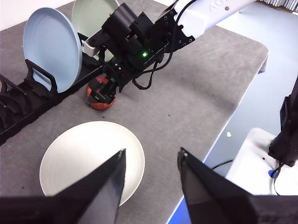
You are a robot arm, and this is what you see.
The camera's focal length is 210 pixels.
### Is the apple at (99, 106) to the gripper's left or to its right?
left

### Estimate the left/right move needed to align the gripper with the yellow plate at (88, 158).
left 137 millimetres

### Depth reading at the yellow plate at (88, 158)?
449 millimetres

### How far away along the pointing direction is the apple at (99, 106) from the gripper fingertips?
386 millimetres

